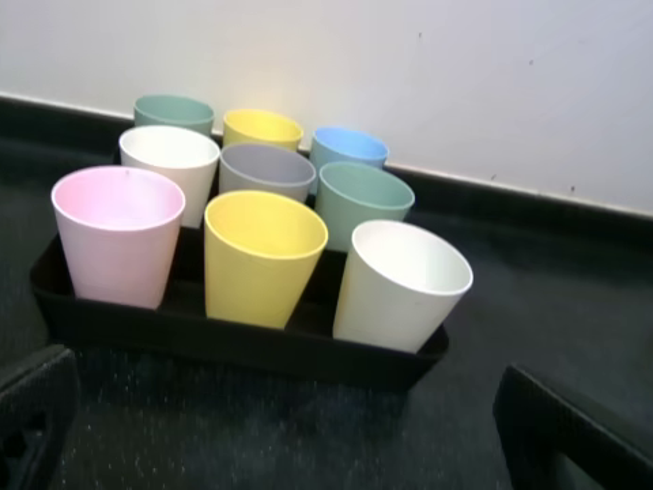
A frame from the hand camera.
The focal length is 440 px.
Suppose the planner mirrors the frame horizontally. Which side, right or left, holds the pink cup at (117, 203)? right
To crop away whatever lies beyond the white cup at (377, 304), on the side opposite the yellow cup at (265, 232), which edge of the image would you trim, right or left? right
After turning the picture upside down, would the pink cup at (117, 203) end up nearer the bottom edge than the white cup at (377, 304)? yes
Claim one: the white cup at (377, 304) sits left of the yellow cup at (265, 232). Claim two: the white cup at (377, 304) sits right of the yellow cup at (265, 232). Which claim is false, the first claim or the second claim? the first claim
